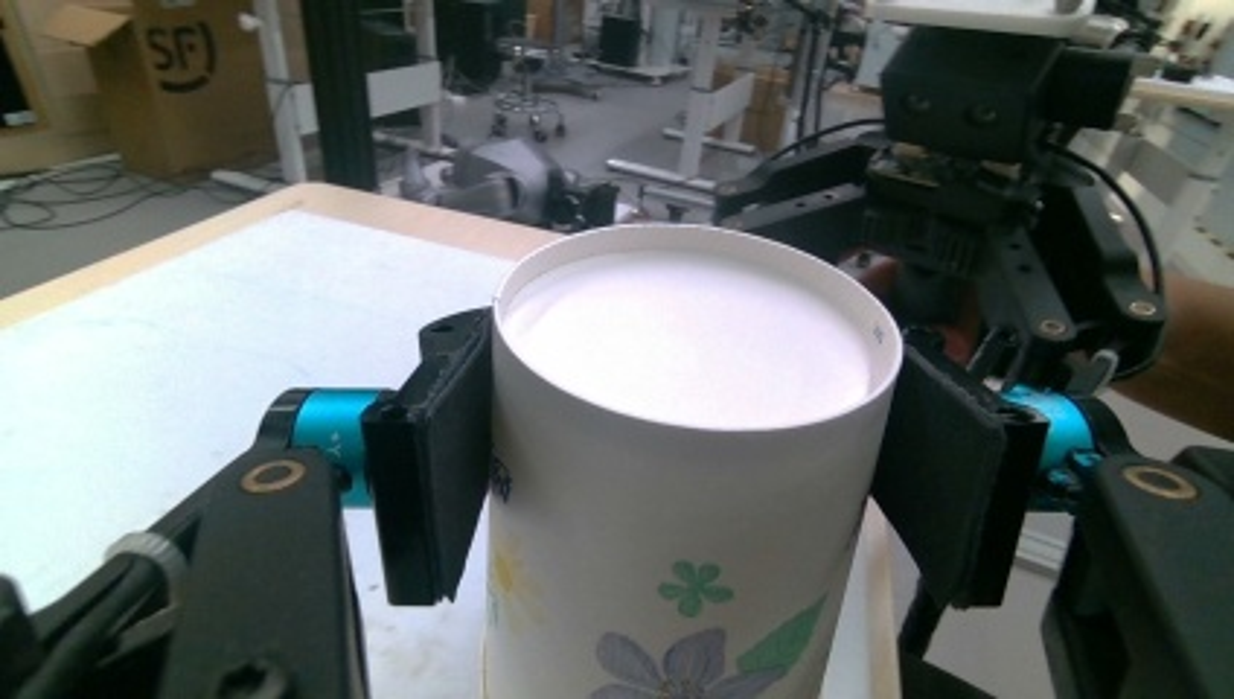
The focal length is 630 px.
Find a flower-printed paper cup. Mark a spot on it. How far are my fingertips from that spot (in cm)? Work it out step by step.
Where the fingertips would meet: pixel (671, 390), depth ~ 11.4 cm
Flower-printed paper cup: pixel (697, 350), depth ~ 9.0 cm
Ahead = object depth - fingertip depth = 9.0 - 11.4 = -2.4 cm
Right of the fingertips ~ 0.2 cm
Down from the fingertips ~ -0.7 cm
Straight-line distance = sqrt(ahead**2 + right**2 + down**2) = sqrt((-2.4)**2 + 0.2**2 + (-0.7)**2) = 2.5 cm
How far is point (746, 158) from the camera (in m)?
3.150
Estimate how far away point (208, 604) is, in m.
0.051
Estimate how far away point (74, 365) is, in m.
0.355
